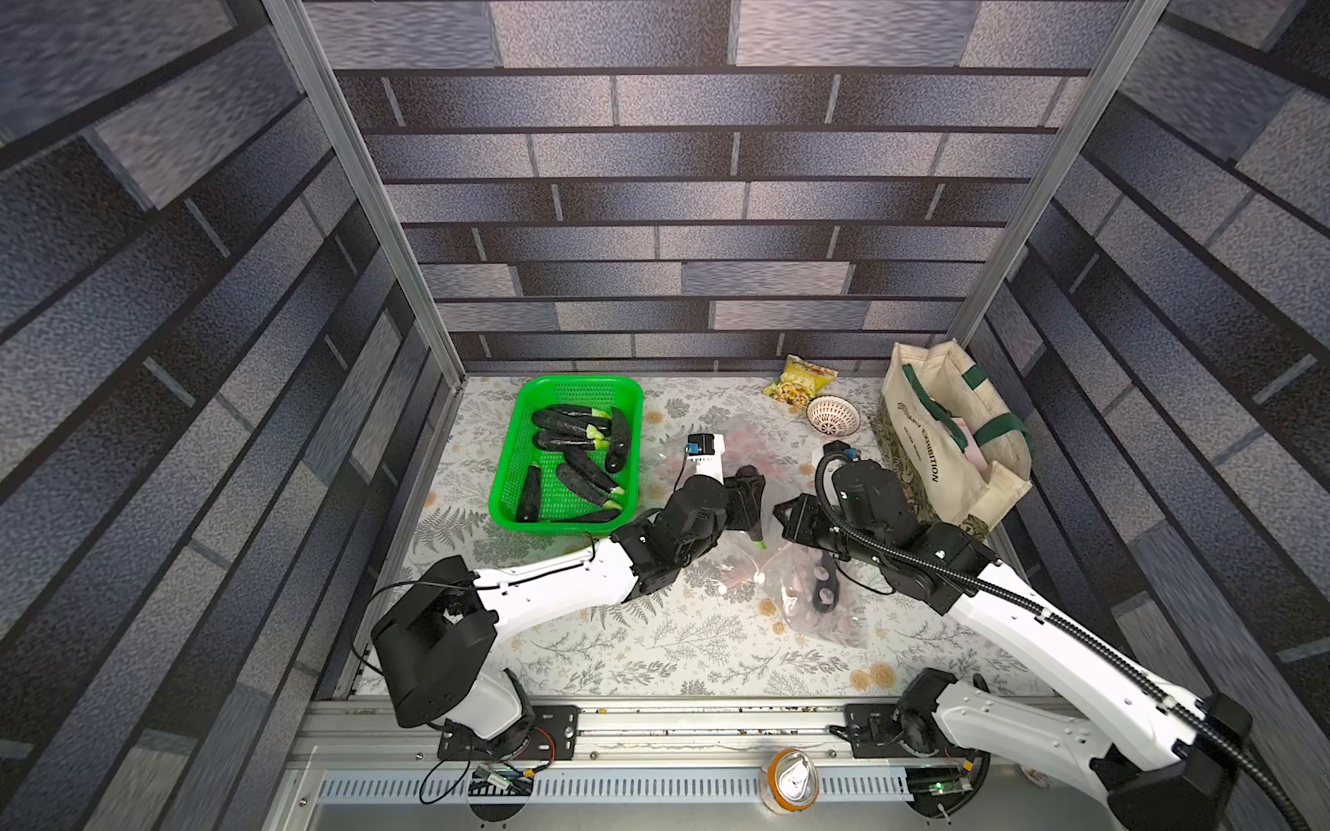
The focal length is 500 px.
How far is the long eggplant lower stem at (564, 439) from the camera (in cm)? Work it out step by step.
Real span ≈ 12.4 cm
Opposite edges: (535, 439), (593, 439)
Span in the image = 593 − 535 = 58 px
Depth = focal length × real span / span in the image = 500 × 12.4 / 58 = 106.9 cm
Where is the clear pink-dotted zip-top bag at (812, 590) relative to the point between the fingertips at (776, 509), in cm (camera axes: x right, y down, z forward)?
8.1, 15.3, 9.3
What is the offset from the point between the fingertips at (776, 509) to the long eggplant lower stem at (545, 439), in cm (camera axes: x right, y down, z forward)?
-42.3, -9.5, 30.2
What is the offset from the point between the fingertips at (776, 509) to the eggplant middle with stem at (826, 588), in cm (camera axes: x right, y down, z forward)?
10.3, 14.9, 8.7
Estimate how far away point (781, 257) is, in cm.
103.4
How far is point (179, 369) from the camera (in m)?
0.559
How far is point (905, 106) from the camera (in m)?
0.827
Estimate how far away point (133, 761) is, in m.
0.521
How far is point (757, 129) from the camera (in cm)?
85.1
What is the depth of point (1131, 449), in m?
0.739
